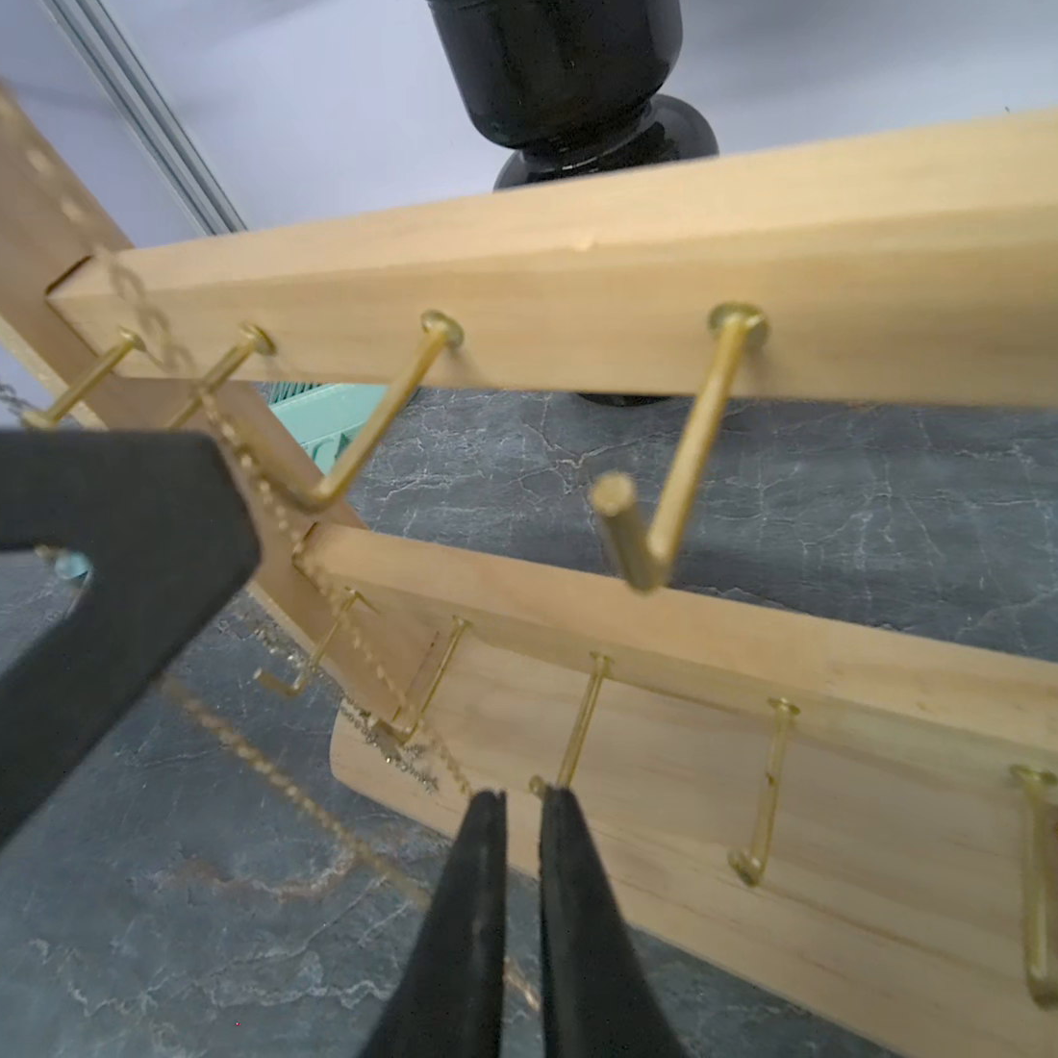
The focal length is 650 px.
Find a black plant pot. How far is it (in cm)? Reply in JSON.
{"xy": [564, 30], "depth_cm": 19.7}
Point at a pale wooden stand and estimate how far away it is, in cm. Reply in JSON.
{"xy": [1020, 258], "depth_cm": 5.5}
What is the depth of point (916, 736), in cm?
11.3
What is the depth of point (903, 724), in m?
0.112
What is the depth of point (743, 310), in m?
0.068
